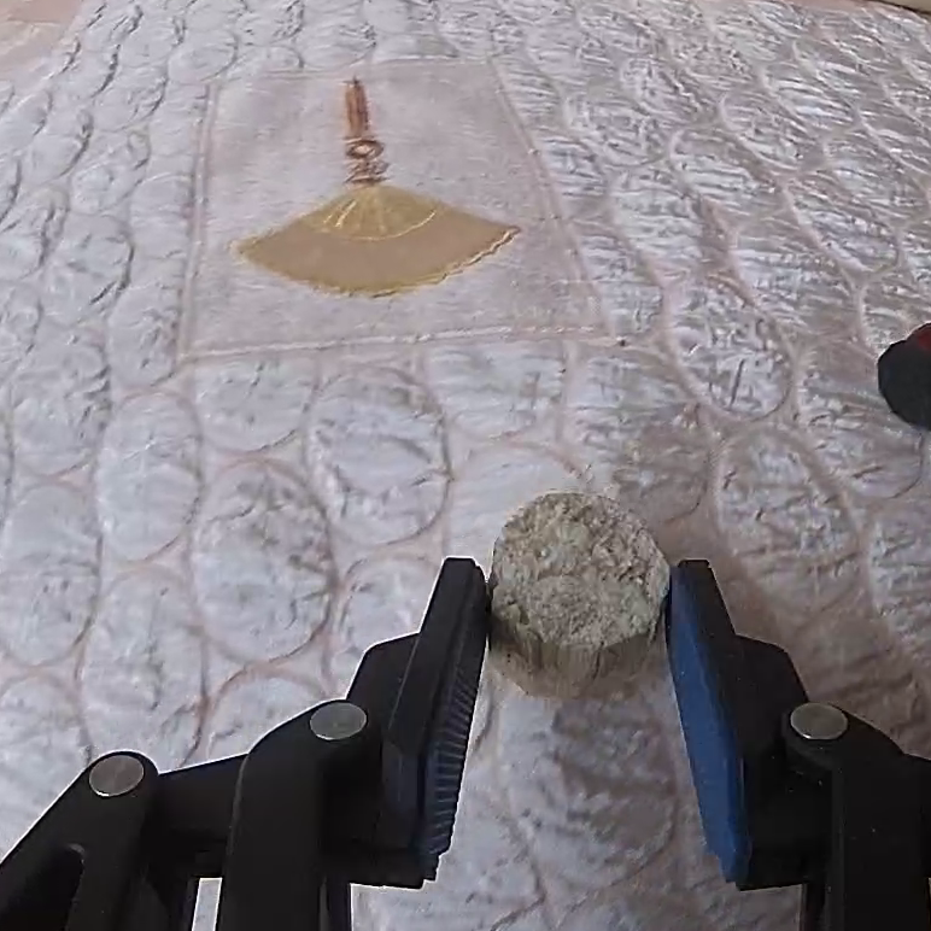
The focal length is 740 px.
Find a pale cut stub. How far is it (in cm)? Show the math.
Position in the image: (577, 610)
Edge pixels: (577, 491), (583, 696)
Size in pixels = √((583 - 577)² + (696 - 491)²) = 205 px
Actual size ≈ 3.4 cm
Depth = focal length × actual size / size in pixels = 740 × 3.4 / 205 = 12.3 cm
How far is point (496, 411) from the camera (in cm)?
16.4
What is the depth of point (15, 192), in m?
0.195
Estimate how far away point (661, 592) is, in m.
0.115
